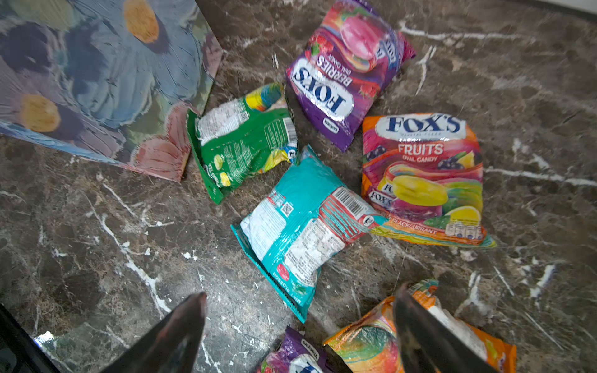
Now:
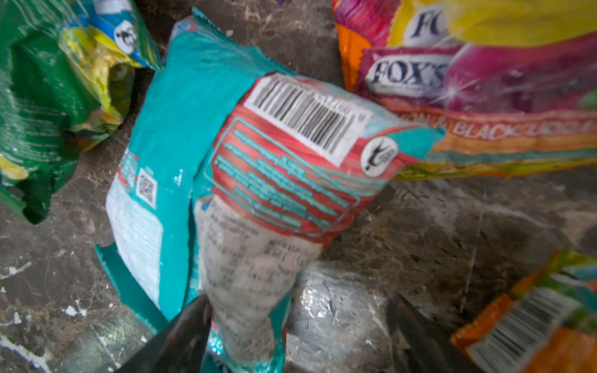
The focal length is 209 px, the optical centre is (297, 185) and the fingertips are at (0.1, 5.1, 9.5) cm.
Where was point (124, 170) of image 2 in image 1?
[274, 198]
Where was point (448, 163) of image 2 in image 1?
[390, 230]
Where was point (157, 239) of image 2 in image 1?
[281, 228]
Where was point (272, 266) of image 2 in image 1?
[329, 246]
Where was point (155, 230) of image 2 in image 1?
[282, 224]
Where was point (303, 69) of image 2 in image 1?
[345, 179]
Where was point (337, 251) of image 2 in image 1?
[342, 258]
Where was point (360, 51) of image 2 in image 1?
[368, 185]
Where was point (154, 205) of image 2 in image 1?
[287, 215]
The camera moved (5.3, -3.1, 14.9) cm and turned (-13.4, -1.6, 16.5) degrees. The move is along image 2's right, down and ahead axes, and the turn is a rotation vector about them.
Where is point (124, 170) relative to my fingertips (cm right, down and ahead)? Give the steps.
Match in image 1: (274, 198)
Lens distortion: small
Without the rotation = (274, 198) rotated by (13.4, 1.6, -16.5) degrees = (277, 155)
Shift in x = 277 − 124 = 153 px
Pixels from centre = 277 − 297 = -20 px
Depth = (focal length × move right − pixels from centre × move ahead) ÷ shift = (209 × 5.3 − (-20) × 14.9) ÷ 153 = (1107.7 − (-298)) ÷ 153 = 1405.7 ÷ 153 = 9.2 cm
Right of the camera = (x − centre x) × depth ÷ focal length = (124 − 297) × 9.2 ÷ 209 = -7.6 cm
Down from the camera = (y − centre y) × depth ÷ focal length = (170 − 185) × 9.2 ÷ 209 = -0.7 cm
From the fingertips = (right, down, depth) − fingertips = (-7.6, -0.7, 9.2) − (0.1, 5.1, 9.5) = (-7.7, -5.8, -0.3) cm
Between the fingers? no
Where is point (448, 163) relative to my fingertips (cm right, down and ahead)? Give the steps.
Match in image 1: (390, 230)
Lens distortion: small
Without the rotation = (390, 230) rotated by (13.4, 1.6, -16.5) degrees = (398, 152)
Shift in x = 398 − 448 = -50 px
Pixels from centre = 398 − 297 = 101 px
Depth = (focal length × move right − pixels from centre × move ahead) ÷ shift = (209 × 5.3 − 101 × 14.9) ÷ (-50) = (1107.7 − 1504.9) ÷ (-50) = -397.2 ÷ (-50) = 7.9 cm
Right of the camera = (x − centre x) × depth ÷ focal length = (448 − 297) × 7.9 ÷ 209 = 5.7 cm
Down from the camera = (y − centre y) × depth ÷ focal length = (163 − 185) × 7.9 ÷ 209 = -0.8 cm
From the fingertips = (right, down, depth) − fingertips = (5.7, -0.8, 7.9) − (0.1, 5.1, 9.5) = (5.6, -5.9, -1.6) cm
Between the fingers? no
